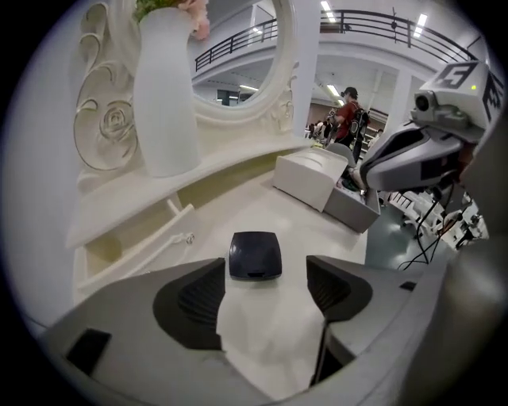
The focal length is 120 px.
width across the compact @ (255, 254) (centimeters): 6.7
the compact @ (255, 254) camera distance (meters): 0.146
